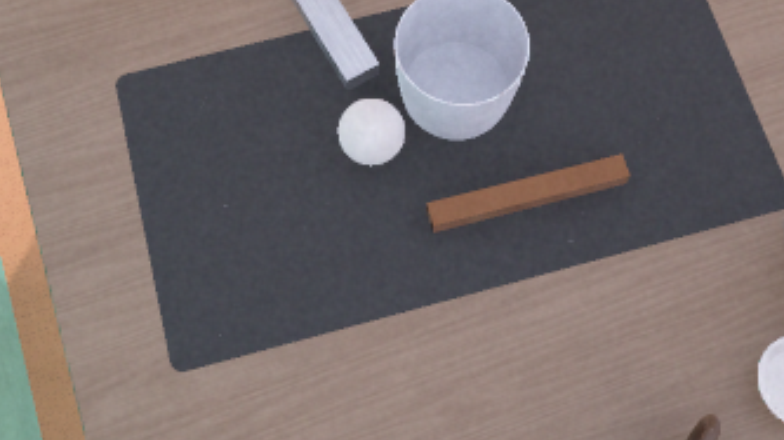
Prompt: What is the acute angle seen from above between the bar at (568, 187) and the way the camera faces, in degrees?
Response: 74

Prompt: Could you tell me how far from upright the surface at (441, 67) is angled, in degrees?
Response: 90

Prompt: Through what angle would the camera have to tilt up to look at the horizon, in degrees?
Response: 73

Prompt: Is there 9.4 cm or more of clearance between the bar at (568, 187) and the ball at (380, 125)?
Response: no

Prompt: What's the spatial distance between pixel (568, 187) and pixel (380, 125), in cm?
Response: 15.5

